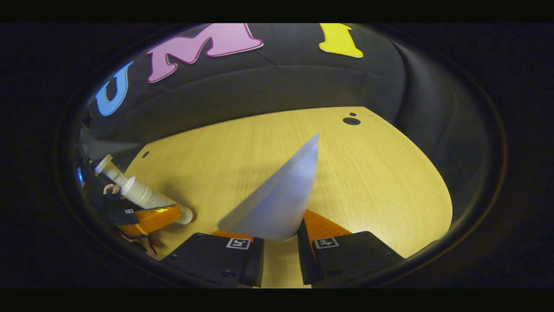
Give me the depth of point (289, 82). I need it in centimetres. Roughly 32.9 centimetres from the viewpoint.
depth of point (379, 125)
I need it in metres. It's about 0.291 metres away.
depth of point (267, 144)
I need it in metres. Approximately 0.278 metres.
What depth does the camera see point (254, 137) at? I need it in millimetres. Approximately 305 millimetres.
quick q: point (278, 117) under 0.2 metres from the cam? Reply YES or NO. NO
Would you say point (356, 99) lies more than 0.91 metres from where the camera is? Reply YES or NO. NO
